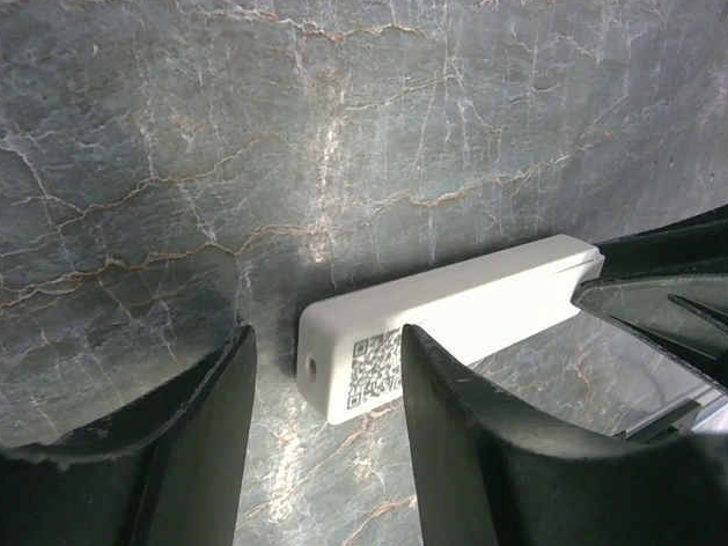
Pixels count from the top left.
Input: What depth would a depth sensor at the camera report for point (x=195, y=426)?
Output: 8.1 cm
Input: Does point (x=659, y=398) or point (x=592, y=112) sit farther from the camera?
Output: Point (x=659, y=398)
Input: Quick one: depth of point (x=171, y=467)?
Output: 6.9 cm
Input: Which one is closer up, point (x=652, y=384) or point (x=549, y=28)?
Output: Point (x=549, y=28)
Input: In this photo, does point (x=433, y=419) lie less than 5 cm from the point the shot was taken from?
Output: No
Input: For the log: distance between point (x=195, y=426) and point (x=433, y=419)?
Output: 4.6 cm
